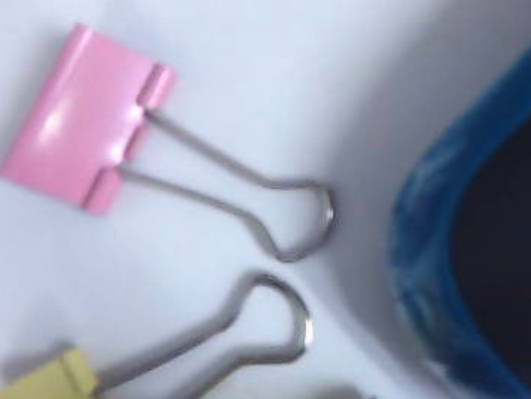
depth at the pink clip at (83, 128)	10.3 cm
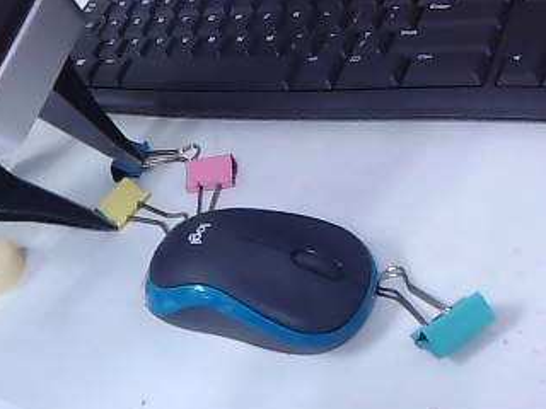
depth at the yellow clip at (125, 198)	41.1 cm
